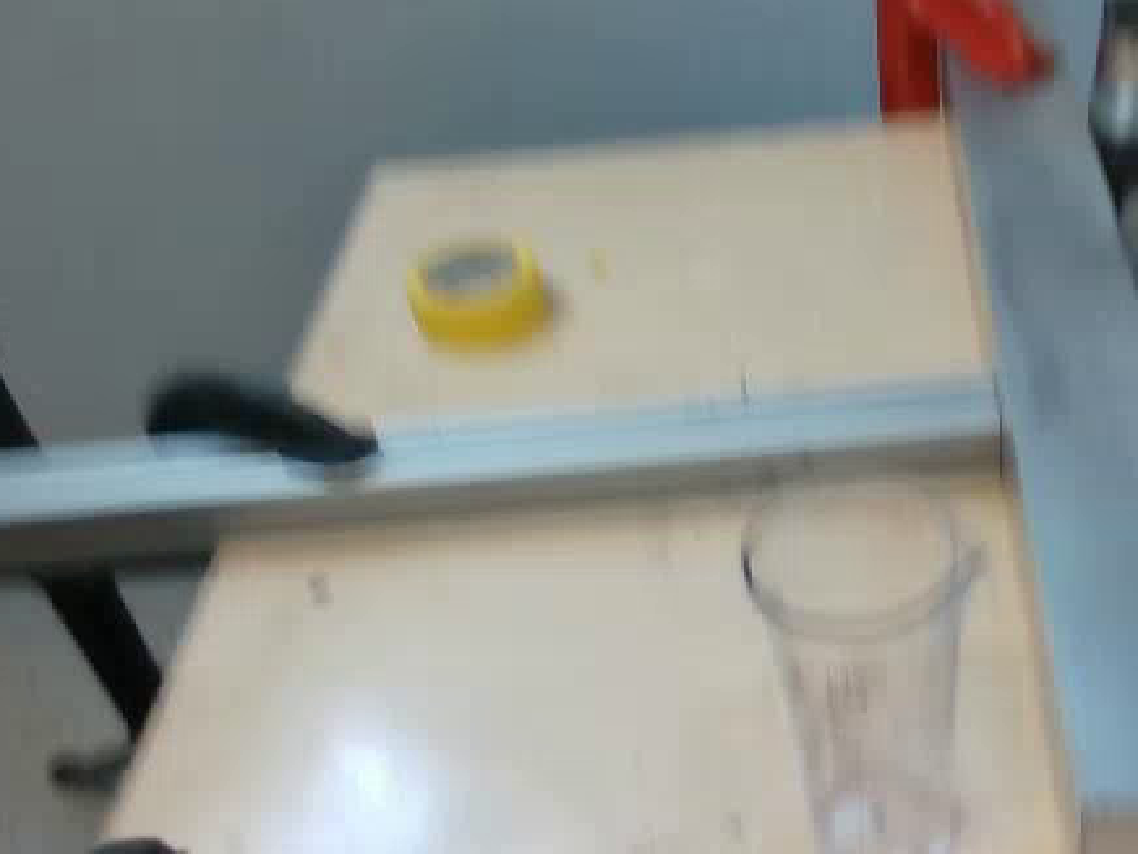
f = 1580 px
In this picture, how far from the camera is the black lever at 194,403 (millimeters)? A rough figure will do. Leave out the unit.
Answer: 562
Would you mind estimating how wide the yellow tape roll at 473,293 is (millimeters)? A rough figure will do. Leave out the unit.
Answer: 53
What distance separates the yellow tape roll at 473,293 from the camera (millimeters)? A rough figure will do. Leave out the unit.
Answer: 634
